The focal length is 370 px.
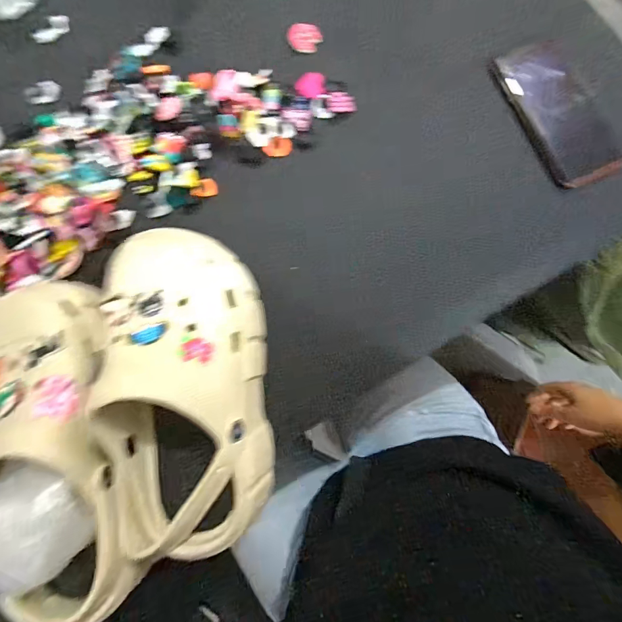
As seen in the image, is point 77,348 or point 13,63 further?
point 13,63

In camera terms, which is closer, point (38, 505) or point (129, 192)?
point (38, 505)

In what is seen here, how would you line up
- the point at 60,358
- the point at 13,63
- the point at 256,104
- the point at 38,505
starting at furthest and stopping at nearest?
the point at 13,63 → the point at 256,104 → the point at 60,358 → the point at 38,505

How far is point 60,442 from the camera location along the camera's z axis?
29.8 centimetres

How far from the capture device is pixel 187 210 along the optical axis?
0.41 m

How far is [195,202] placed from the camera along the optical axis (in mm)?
409

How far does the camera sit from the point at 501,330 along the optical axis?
110.7cm

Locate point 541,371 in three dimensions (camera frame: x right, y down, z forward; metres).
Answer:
(0.692, 0.175, 1.064)

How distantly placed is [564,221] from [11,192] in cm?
67.6

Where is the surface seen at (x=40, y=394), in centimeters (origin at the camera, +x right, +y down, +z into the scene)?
(-19.7, 5.9, 30.1)

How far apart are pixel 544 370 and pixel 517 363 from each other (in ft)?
0.25

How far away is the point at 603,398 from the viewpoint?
43.6 centimetres

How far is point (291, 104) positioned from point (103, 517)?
1.336ft

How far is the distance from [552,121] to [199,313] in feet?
1.36

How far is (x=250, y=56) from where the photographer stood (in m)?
0.46

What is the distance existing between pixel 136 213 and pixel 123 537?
0.29 metres

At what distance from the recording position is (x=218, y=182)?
1.353 feet

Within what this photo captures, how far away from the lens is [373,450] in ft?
1.71

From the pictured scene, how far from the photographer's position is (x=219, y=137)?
40.0cm

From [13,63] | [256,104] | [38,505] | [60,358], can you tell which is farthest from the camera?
[13,63]

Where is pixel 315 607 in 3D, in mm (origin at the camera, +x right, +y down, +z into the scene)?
(10, 365, 497)

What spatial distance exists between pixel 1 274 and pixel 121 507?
27.4cm

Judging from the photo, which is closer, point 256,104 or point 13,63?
point 256,104
